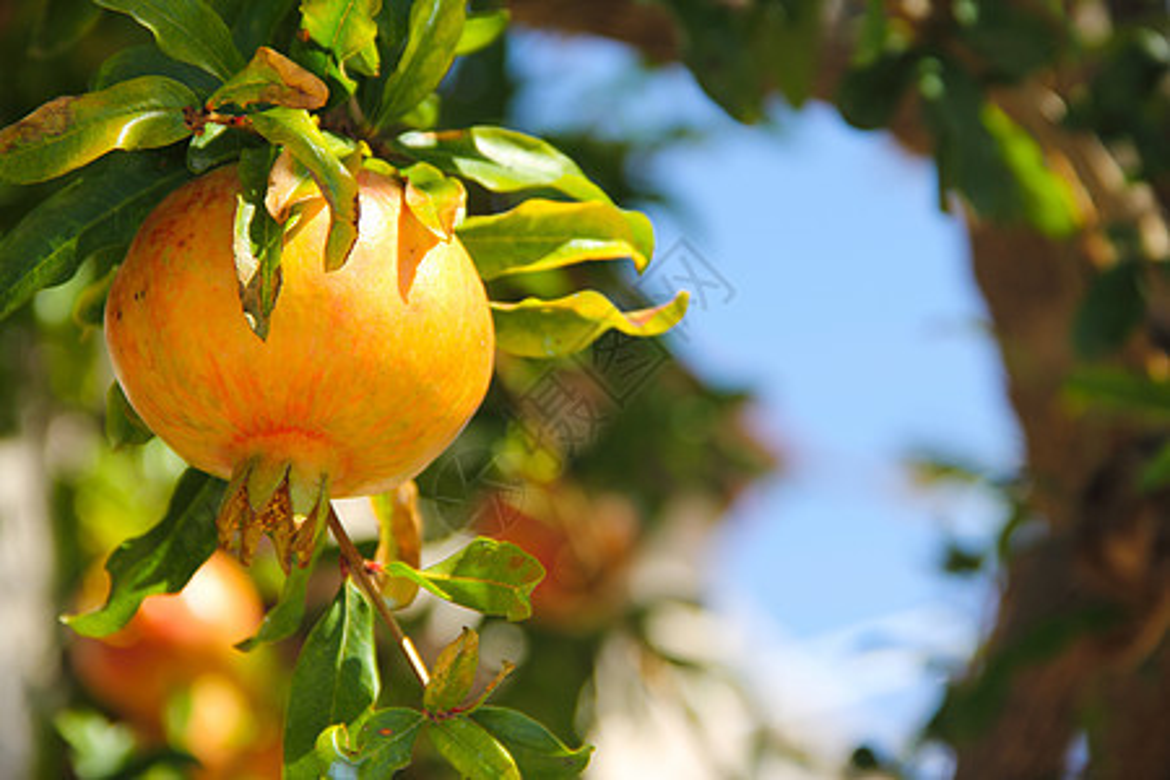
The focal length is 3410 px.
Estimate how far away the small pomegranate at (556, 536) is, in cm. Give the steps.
Edge pixels: (475, 528), (640, 528)
True size ≈ 9.8 cm
Apparent size = 640 - 475 = 165 px
Depth = focal length · true size / apparent size = 3410 · 9.8 / 165 = 202.5 cm
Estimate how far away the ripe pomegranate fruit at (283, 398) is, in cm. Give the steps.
Edge pixels: (197, 178), (405, 483)
True size ≈ 7.4 cm
Apparent size = √((405 - 197)² + (483 - 178)²) = 369 px
Depth = focal length · true size / apparent size = 3410 · 7.4 / 369 = 68.4 cm
